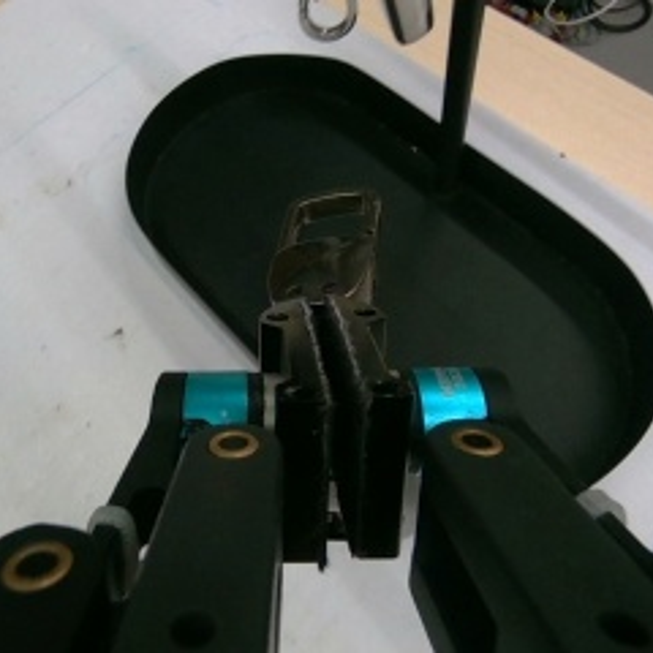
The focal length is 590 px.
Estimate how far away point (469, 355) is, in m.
0.283
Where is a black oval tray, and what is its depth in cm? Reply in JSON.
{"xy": [510, 295], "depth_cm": 29.1}
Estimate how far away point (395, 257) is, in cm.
31.1
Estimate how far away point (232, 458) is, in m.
0.069
